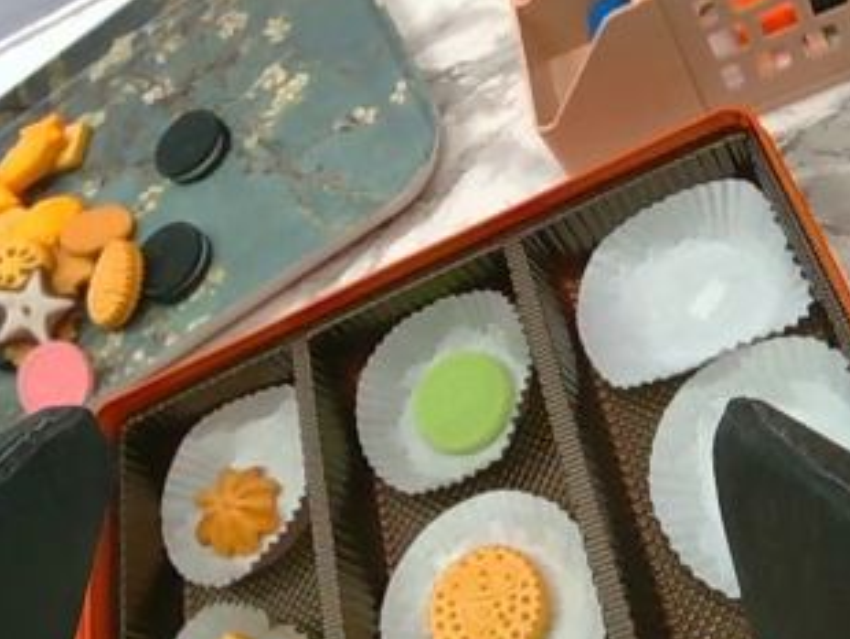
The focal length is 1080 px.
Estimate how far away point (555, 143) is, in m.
0.47
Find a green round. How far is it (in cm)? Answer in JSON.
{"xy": [467, 388], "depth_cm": 45.6}
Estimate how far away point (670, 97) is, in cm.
45.3
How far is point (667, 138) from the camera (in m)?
0.41
